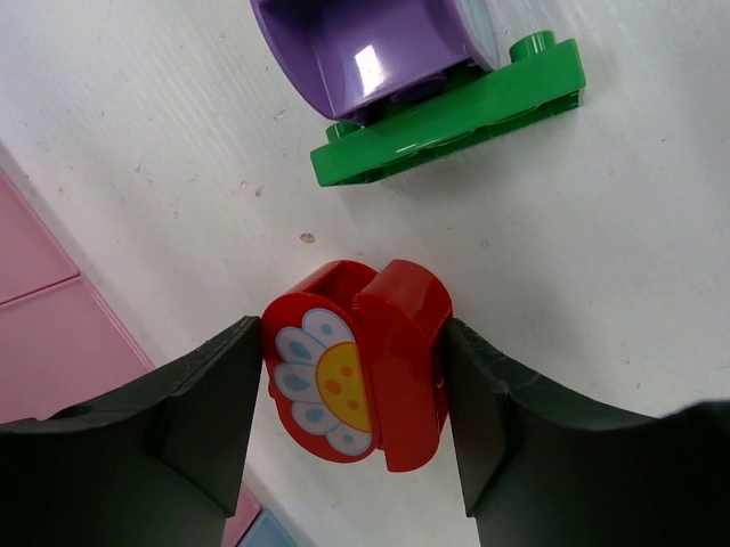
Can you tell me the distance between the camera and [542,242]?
0.431ft

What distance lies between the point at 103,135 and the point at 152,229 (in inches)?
1.64

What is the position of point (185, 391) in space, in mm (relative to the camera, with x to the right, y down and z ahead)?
(-36, 22, 88)

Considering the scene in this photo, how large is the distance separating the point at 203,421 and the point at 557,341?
0.106 meters

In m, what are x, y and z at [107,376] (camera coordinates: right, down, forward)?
(-0.119, 0.044, 0.203)

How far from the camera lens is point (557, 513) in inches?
2.48

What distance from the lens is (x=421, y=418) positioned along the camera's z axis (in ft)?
0.411

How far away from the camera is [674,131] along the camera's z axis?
0.110 meters

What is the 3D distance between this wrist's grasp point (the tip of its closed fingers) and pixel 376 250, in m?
0.028

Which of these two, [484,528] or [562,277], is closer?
[484,528]

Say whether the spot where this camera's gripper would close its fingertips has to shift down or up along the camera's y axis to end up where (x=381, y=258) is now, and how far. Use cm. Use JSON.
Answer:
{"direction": "up", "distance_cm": 2.4}

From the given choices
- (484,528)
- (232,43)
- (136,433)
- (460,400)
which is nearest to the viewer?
(136,433)

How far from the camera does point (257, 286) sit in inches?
6.99

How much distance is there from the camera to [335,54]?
8.5cm

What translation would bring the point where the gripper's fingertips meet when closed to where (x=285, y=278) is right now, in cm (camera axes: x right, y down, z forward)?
(-2.6, -1.7, 2.2)

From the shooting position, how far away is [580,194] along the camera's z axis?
4.85 inches

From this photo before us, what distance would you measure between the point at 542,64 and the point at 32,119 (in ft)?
0.683

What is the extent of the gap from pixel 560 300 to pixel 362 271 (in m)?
0.063

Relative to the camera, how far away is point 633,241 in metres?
0.122

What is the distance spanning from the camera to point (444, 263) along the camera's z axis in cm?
14.5

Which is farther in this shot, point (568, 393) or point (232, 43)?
point (232, 43)

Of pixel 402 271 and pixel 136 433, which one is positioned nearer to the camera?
pixel 136 433

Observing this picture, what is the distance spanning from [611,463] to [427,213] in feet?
0.336

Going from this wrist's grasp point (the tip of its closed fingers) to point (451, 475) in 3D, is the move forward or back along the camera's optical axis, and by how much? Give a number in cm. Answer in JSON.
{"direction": "forward", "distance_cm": 2.7}

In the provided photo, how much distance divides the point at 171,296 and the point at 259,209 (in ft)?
0.221

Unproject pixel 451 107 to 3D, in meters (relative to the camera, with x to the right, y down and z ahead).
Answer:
(0.018, -0.037, 0.095)

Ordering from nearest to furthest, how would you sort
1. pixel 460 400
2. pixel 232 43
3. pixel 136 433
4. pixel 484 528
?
pixel 136 433, pixel 484 528, pixel 460 400, pixel 232 43
